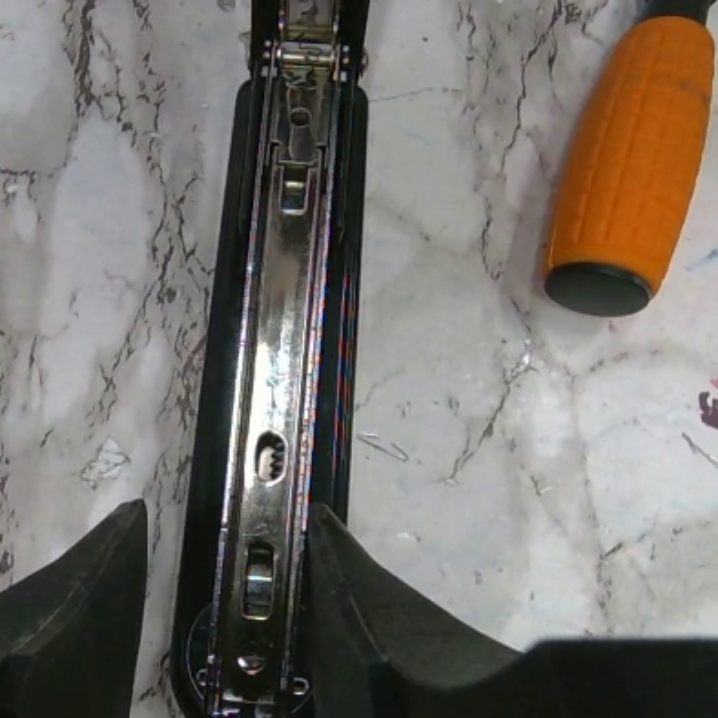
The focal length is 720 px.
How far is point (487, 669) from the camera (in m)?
0.066
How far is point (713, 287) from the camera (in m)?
0.167
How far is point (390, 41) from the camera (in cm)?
17.8
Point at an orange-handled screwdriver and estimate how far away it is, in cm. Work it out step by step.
Location: (636, 153)
Edges: (579, 129), (700, 163)
Span in the image = sqrt((700 - 579)^2 + (163 - 129)^2) = 126 px
Physical span: about 2.6 cm
Distance = focal length * physical span / span in the image = 720 * 2.6 / 126 = 14.9 cm
